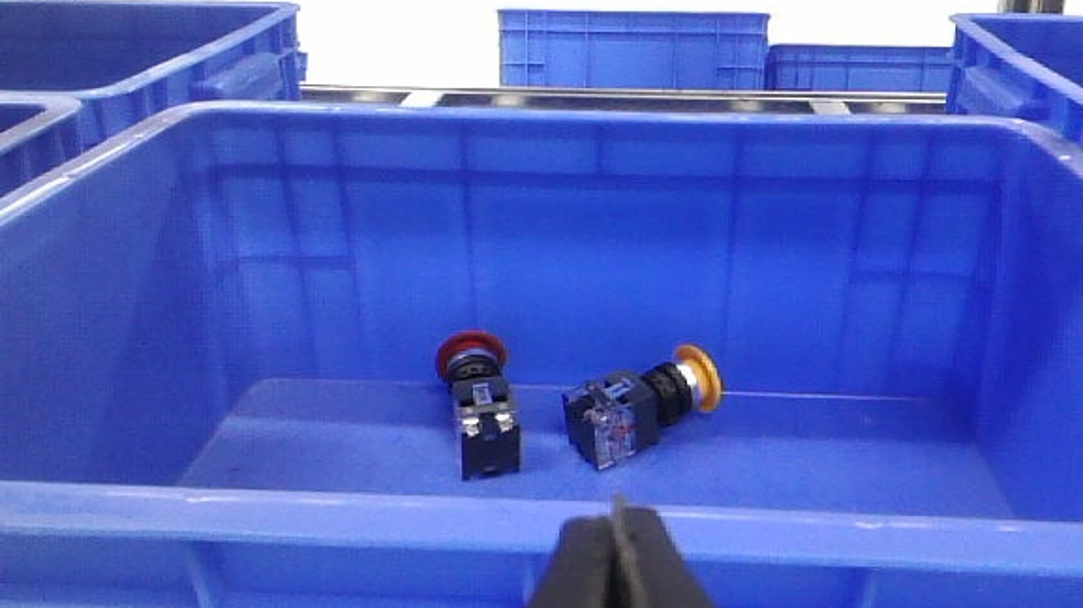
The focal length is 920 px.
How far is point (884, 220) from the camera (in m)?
0.478
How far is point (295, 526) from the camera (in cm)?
18.6
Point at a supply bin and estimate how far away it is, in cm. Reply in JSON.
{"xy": [164, 70], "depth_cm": 54.8}
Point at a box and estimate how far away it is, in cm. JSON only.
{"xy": [798, 68], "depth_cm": 179.1}
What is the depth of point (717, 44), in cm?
147.0
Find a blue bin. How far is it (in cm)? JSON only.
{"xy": [565, 49], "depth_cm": 147.6}
